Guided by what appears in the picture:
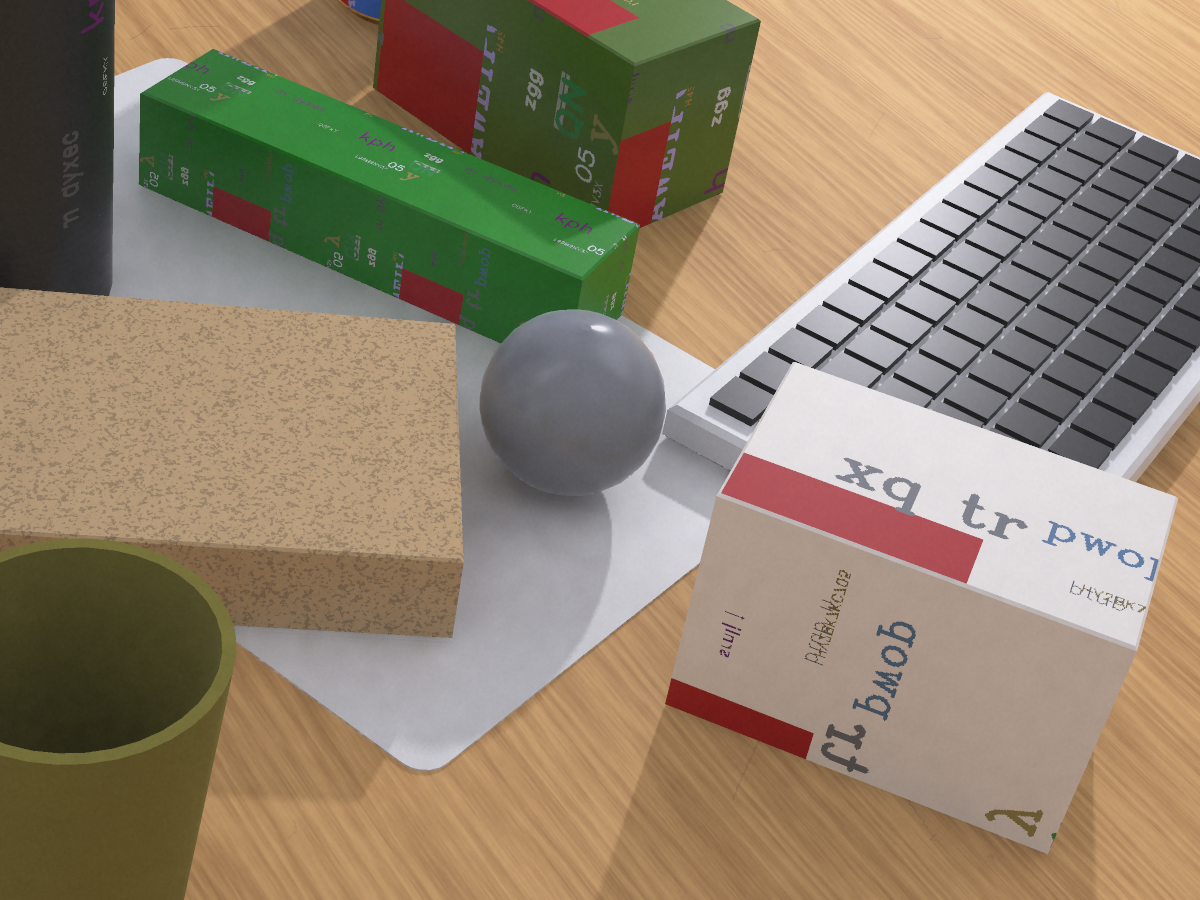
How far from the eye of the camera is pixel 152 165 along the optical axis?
0.73 m

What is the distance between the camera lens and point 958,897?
54.3 centimetres

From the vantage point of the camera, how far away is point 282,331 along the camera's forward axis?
63.6 cm

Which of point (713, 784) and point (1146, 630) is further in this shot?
point (1146, 630)

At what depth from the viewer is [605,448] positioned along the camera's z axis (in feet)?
2.01

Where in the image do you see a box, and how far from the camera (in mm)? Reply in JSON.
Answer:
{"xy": [579, 91], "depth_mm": 735}

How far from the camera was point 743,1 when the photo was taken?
92.9 centimetres

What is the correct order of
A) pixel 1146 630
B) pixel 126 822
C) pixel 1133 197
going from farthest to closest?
1. pixel 1133 197
2. pixel 1146 630
3. pixel 126 822

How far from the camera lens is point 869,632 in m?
0.54

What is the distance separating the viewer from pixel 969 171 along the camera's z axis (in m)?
0.81

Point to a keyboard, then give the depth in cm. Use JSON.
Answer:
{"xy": [1006, 301], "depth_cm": 73.7}

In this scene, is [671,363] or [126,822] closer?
[126,822]

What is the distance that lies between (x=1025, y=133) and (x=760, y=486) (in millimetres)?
353

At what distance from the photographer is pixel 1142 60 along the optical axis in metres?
0.94

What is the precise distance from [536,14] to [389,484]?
0.22 m

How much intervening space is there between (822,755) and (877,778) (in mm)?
16

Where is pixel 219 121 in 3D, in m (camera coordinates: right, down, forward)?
(-0.129, -0.112, 0.709)

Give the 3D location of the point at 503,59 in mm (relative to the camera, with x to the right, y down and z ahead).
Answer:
(-35, -142, 757)

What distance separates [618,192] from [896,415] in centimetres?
20.8
